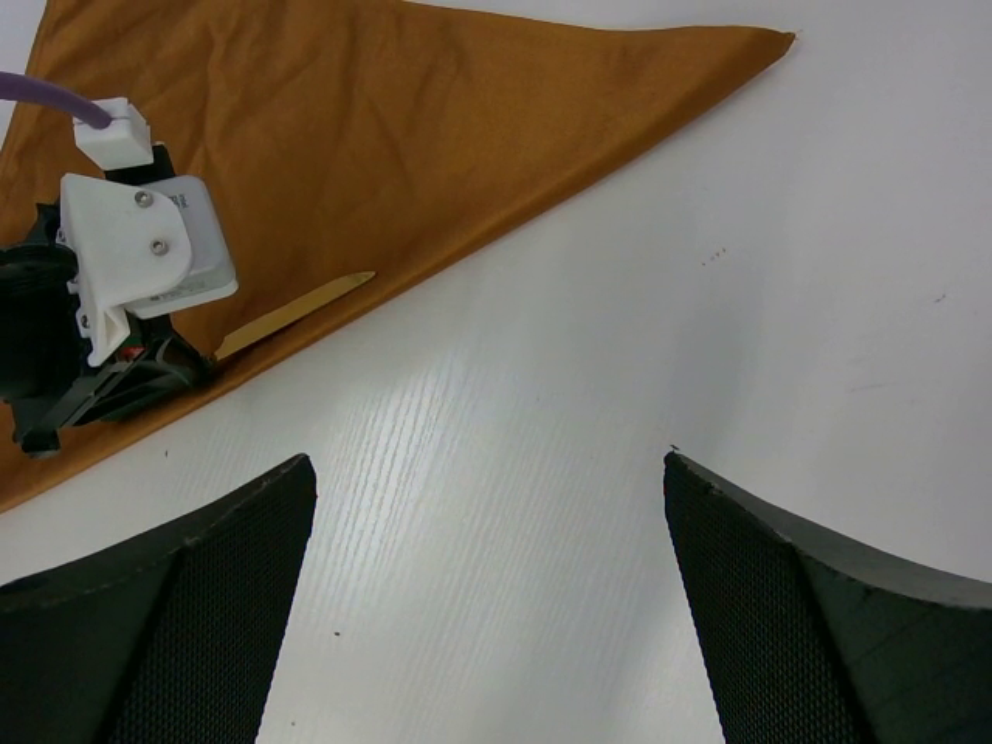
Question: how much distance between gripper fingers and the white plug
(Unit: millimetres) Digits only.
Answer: 171

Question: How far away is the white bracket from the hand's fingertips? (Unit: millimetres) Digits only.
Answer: 147

